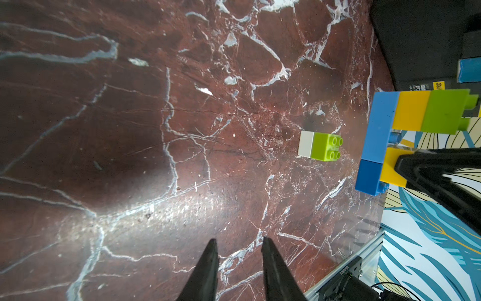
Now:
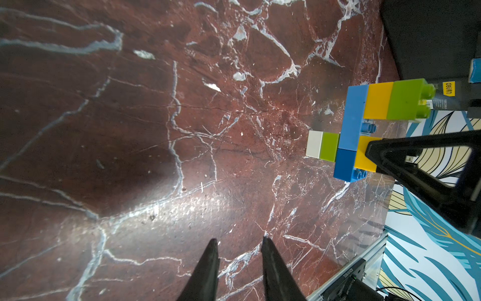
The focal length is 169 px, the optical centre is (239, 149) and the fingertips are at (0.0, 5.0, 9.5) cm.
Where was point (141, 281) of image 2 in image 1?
[138, 277]
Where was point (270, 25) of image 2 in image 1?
[259, 31]
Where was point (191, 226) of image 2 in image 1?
[186, 224]
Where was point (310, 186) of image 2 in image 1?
[304, 185]
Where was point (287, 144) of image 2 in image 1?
[279, 144]
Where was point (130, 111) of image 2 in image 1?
[126, 115]
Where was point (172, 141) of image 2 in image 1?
[167, 142]
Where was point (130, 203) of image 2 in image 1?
[127, 202]
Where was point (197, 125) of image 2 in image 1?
[190, 128]
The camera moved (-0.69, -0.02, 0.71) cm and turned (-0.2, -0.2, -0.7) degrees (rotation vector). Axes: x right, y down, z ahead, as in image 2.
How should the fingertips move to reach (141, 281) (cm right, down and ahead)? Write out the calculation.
In image 1: (138, 277)
Lens distortion: small
Corrected for the turn = (138, 277) rotated by (0.2, 0.2, 0.7) degrees = (138, 275)
Disparity in y = 275 - 281 = -6 px, too small to triangulate
Depth: about 12.9 cm
Right of the camera: about -7.6 cm
Down from the camera: about 9.5 cm
From the fingertips = (right, down, depth) - fingertips = (-7.6, 9.5, 12.9) - (0.0, 5.0, 9.5) = (-7.6, 4.5, 3.4) cm
Between the fingers? no
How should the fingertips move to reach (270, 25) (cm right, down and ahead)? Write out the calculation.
In image 1: (259, 31)
Lens distortion: small
Corrected for the turn = (259, 31) rotated by (0.2, 0.2, 0.7) degrees = (261, 30)
Disparity in x = 261 - 270 = -9 px, too small to triangulate
Depth: about 15.8 cm
Right of the camera: about 2.9 cm
Down from the camera: about -11.0 cm
From the fingertips = (right, down, depth) - fingertips = (2.9, -11.0, 15.8) - (0.0, 5.0, 9.5) = (2.9, -16.0, 6.3) cm
Between the fingers? no
